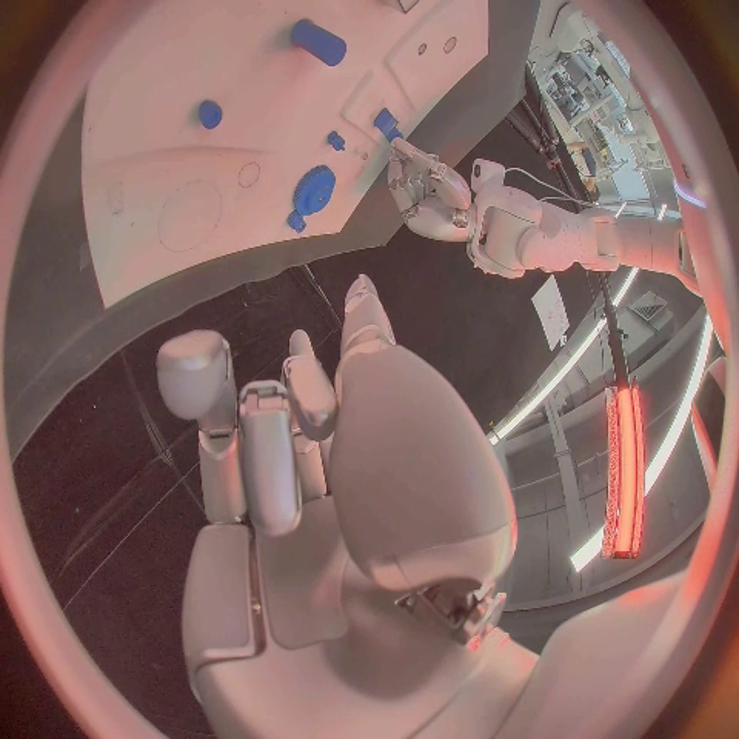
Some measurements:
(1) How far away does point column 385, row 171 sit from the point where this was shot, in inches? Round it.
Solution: Roughly 13 in.
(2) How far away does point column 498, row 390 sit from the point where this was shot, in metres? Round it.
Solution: Roughly 1.05 m.
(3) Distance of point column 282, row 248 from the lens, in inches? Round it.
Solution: Roughly 12 in.
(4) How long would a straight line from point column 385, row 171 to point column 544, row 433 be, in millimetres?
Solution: Roughly 3349 mm.
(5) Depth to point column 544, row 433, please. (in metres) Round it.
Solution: Roughly 2.25 m.
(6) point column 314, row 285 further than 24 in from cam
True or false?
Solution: True.
